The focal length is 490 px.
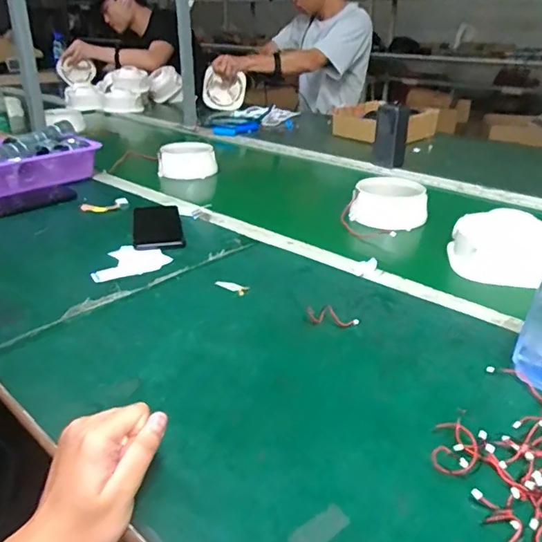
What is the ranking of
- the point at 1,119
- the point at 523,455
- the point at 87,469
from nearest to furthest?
the point at 87,469, the point at 523,455, the point at 1,119

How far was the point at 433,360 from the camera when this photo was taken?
0.483 metres

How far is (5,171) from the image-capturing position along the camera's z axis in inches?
35.28

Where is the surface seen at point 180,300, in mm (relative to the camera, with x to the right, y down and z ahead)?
(-108, 35, 589)

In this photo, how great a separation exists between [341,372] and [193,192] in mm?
680

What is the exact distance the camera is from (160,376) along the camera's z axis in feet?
1.506

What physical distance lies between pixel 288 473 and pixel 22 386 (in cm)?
25.1

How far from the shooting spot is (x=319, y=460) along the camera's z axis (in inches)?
14.75

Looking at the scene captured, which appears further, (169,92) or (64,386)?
(169,92)

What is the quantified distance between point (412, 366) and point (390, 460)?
0.123 m

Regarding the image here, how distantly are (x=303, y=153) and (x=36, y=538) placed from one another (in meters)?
1.059

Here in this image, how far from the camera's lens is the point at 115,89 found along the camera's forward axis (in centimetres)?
186.0

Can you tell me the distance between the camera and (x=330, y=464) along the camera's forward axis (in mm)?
371

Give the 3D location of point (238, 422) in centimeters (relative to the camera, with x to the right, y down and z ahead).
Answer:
(-2.7, 12.6, 41.4)

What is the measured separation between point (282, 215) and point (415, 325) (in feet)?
5.324

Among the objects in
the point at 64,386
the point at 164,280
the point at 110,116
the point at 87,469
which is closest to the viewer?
the point at 87,469

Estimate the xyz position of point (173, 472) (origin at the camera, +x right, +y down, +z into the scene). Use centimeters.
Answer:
(-7.1, 14.7, 36.1)

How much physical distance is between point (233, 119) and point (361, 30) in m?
0.673

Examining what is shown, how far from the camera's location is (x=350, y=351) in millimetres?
495

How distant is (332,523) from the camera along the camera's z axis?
1.072 feet

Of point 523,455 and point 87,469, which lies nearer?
point 87,469

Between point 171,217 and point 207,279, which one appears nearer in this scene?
point 207,279

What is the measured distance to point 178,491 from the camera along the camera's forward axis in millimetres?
347
